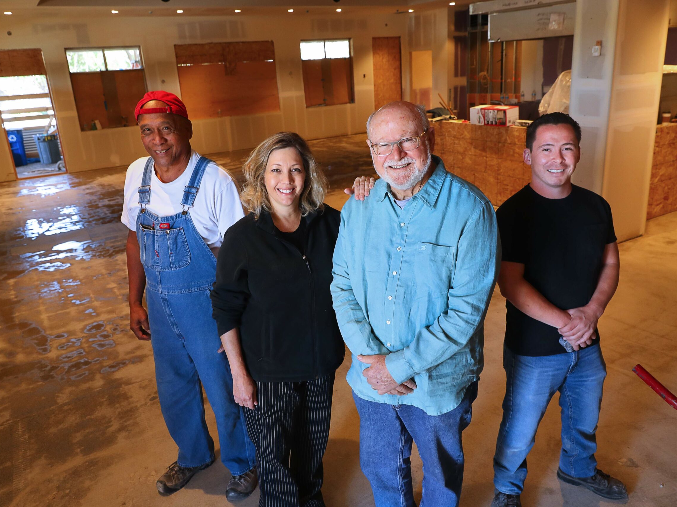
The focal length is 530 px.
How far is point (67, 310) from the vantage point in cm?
485

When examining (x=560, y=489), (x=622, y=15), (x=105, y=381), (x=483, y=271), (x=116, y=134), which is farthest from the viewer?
(x=116, y=134)

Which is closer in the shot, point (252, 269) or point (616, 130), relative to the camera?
point (252, 269)

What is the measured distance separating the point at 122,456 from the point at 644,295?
401cm

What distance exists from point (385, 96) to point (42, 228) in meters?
10.6

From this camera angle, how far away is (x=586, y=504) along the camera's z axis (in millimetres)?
2260

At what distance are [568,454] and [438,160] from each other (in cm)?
148

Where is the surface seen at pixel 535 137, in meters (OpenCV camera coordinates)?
(0.75, -0.44, 1.99)

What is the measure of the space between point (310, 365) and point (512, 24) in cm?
796

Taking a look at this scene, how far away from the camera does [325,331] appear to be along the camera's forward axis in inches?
78.3

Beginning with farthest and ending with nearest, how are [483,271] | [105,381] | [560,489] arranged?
[105,381] > [560,489] > [483,271]

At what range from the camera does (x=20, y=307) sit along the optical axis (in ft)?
16.4

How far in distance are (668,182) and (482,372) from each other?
4263 mm

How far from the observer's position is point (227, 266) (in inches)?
75.7

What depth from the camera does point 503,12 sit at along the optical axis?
836cm

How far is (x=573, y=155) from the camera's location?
1.92m

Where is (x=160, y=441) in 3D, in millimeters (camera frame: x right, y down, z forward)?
(-994, 1049, 2954)

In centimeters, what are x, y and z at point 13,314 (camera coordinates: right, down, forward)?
(-296, 56, 484)

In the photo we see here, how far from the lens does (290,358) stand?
1.97 m

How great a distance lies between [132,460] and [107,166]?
36.2 feet

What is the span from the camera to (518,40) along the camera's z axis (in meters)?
9.13

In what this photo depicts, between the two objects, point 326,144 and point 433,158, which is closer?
point 433,158
